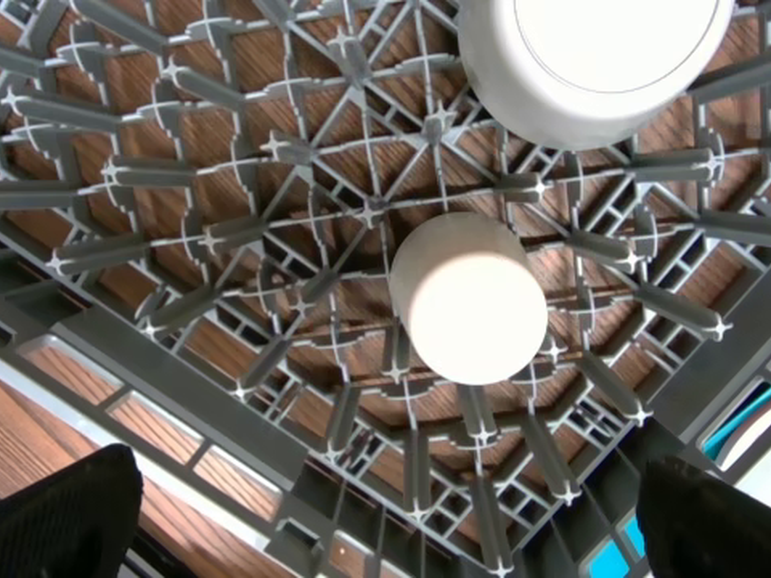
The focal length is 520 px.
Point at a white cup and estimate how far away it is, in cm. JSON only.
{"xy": [580, 65], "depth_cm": 21.4}
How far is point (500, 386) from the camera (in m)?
0.331
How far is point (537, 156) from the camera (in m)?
0.298
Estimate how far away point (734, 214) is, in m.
0.274
